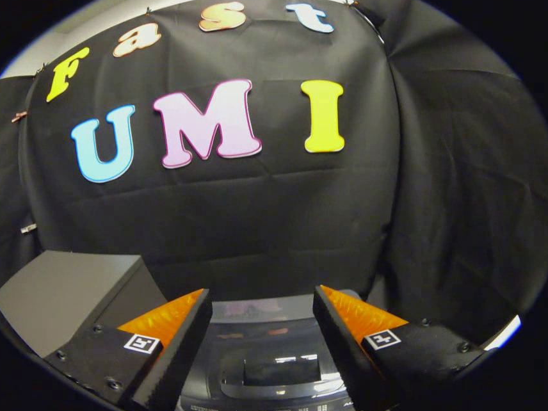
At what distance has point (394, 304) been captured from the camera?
2.601ft

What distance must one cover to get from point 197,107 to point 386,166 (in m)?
0.759

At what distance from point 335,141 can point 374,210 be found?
37.7 cm

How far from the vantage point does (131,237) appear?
702 mm

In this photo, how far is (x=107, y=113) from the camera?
0.500 meters

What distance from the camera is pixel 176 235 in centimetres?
73.4

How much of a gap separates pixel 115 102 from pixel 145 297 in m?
0.763

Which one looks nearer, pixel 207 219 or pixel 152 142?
pixel 152 142

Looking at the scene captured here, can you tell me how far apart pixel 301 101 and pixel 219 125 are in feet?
0.966

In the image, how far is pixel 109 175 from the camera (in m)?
0.591

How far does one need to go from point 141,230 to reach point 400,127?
45.97 inches

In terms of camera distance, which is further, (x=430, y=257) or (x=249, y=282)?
(x=249, y=282)

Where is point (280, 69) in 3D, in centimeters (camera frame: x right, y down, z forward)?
(3.1, -54.1, 56.3)

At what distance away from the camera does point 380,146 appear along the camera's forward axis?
0.710 metres

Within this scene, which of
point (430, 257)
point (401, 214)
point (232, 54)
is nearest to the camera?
point (232, 54)

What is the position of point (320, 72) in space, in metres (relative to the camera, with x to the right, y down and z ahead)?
(0.177, -0.550, 0.581)

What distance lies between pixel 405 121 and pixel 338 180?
0.407 m

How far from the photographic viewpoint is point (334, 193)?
0.761 m

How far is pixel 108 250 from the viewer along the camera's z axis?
0.701 meters

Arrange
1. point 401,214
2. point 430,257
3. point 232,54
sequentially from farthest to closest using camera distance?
point 401,214
point 430,257
point 232,54

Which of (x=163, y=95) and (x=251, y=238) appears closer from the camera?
(x=163, y=95)

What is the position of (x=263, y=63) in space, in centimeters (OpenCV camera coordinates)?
(-2.8, -56.2, 54.6)

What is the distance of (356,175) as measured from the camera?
74.6cm
